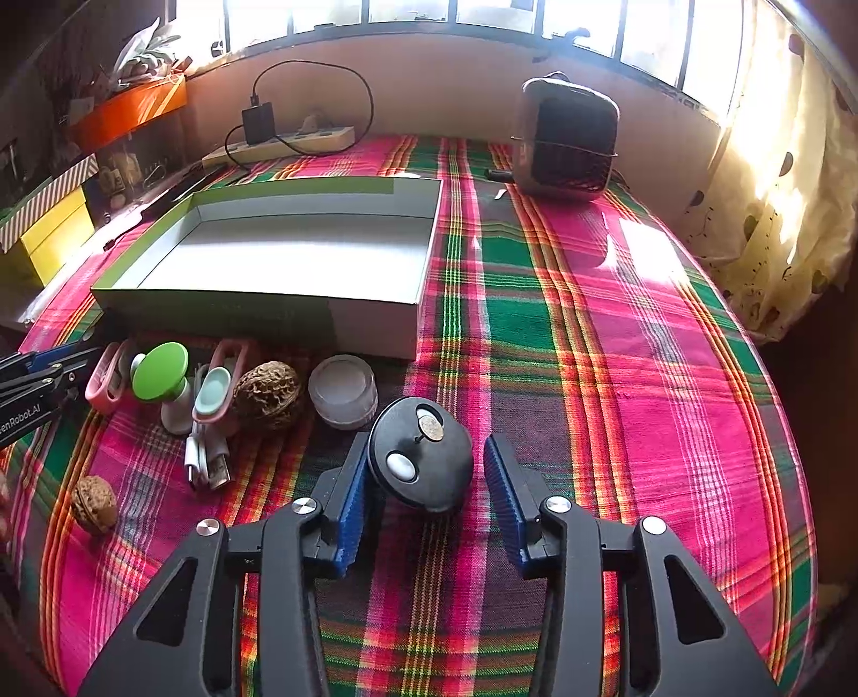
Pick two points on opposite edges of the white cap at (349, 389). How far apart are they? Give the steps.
Real span ≈ 2.6 cm
Edge pixels: (314, 406), (374, 378)
Span in pixels = √((374 − 314)² + (406 − 378)²) = 66 px
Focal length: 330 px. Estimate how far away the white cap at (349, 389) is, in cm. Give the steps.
Distance = focal length × real span ÷ span in pixels = 330 × 2.6 ÷ 66 = 13.0 cm
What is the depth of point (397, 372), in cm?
15.2
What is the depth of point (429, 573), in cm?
9.8
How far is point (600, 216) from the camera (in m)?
0.29
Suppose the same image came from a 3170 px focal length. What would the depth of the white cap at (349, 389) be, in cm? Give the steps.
Distance = focal length × real span ÷ span in pixels = 3170 × 2.6 ÷ 66 = 124.9 cm
